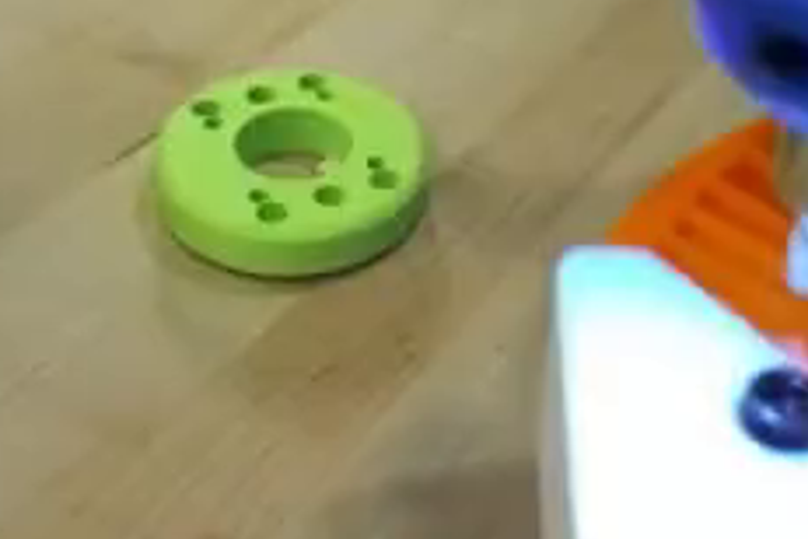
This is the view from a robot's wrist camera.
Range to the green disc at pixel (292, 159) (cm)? It's about 43.6cm away.
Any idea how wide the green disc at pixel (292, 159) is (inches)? Somewhere near 3.3in.
